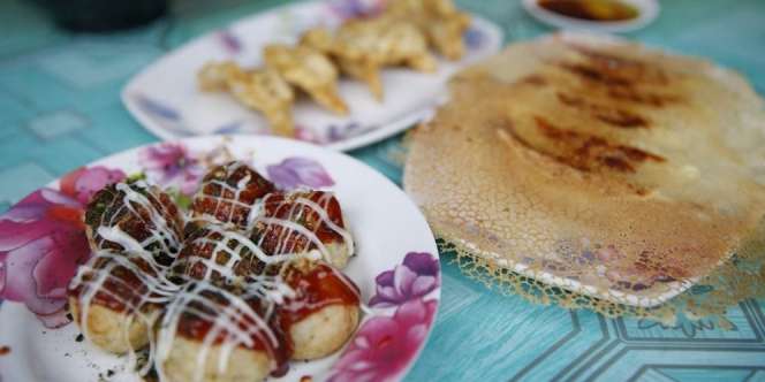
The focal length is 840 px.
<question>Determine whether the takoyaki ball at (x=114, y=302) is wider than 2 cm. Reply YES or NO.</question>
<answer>YES</answer>
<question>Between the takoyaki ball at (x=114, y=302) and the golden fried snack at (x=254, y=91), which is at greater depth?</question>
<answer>golden fried snack</answer>
